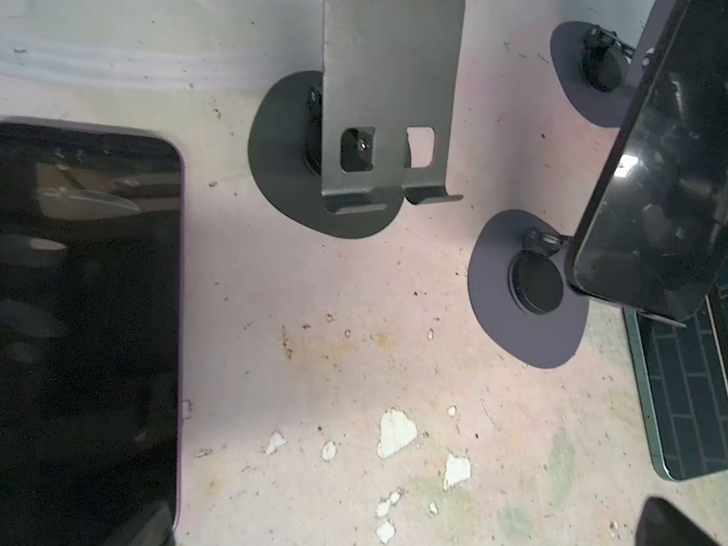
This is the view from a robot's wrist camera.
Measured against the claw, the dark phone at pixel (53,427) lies left.
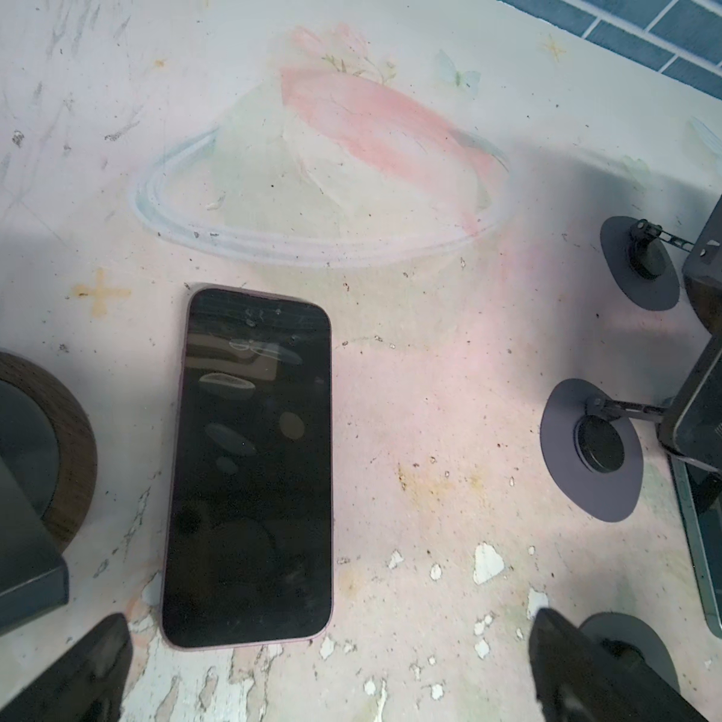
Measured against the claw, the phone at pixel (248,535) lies left.
